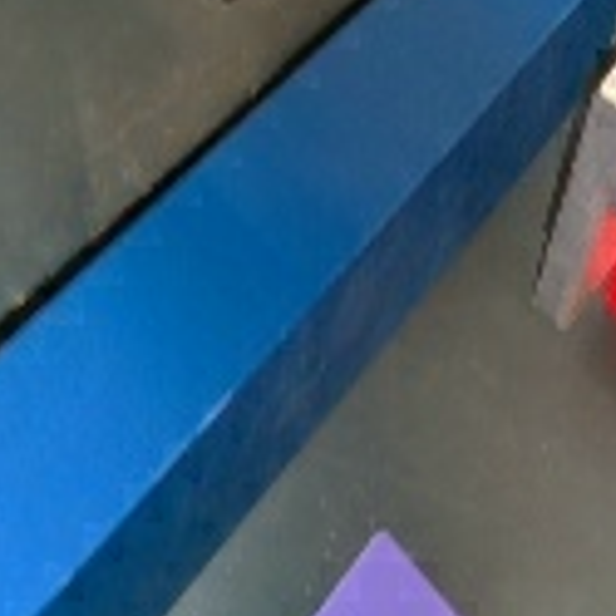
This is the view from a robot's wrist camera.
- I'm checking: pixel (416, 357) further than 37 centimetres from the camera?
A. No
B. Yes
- A
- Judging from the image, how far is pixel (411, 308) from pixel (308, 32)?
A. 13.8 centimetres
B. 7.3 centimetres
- B
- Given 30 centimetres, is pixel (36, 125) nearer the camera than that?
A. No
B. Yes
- B
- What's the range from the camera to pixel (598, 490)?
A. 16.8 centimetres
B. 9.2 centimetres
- A
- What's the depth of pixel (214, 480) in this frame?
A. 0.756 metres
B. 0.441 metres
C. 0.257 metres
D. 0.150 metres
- D
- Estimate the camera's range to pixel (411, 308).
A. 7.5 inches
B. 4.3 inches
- A
